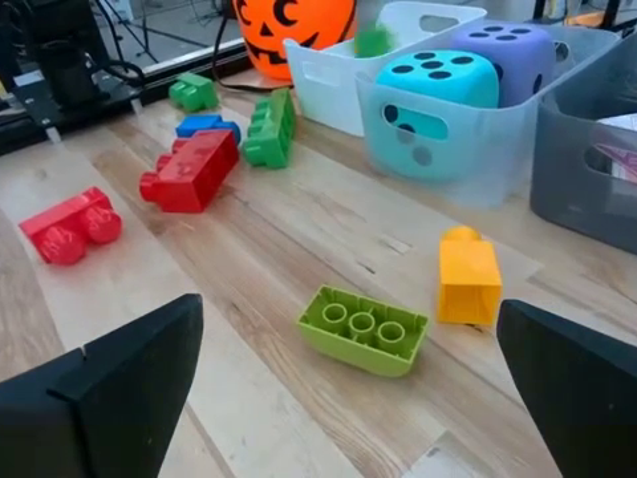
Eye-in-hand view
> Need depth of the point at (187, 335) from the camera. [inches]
3.8 in
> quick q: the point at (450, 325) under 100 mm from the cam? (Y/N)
N
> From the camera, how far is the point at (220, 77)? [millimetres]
636 mm
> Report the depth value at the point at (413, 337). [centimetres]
22.1 cm
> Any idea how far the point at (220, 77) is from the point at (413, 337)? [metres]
0.540 m
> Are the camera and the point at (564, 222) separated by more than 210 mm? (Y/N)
Y
